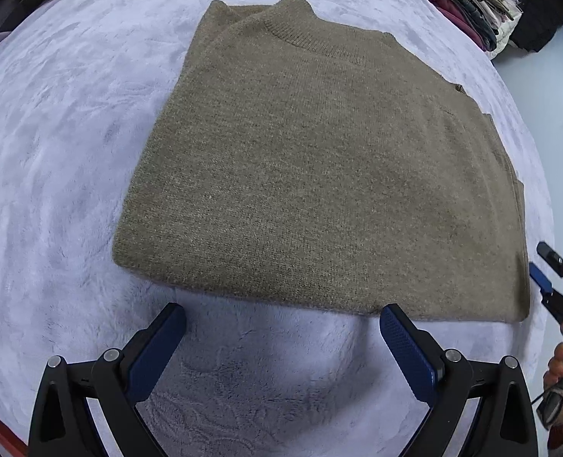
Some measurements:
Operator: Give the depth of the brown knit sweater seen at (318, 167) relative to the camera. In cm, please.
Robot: Roughly 12.8 centimeters.
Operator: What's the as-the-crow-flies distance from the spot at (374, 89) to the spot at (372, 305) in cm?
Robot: Somewhere around 15.9 centimeters.
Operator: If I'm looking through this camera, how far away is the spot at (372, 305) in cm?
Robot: The depth is 12.1 centimeters.
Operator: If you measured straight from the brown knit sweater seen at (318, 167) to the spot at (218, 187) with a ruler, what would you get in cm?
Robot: roughly 5.6 centimeters
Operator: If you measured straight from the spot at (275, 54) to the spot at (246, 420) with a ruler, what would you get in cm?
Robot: Roughly 24.3 centimeters.
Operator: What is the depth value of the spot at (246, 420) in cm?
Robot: It's roughly 10.0 centimeters from the lens.
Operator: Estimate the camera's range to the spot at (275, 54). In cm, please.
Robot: 14.2 centimeters or so.
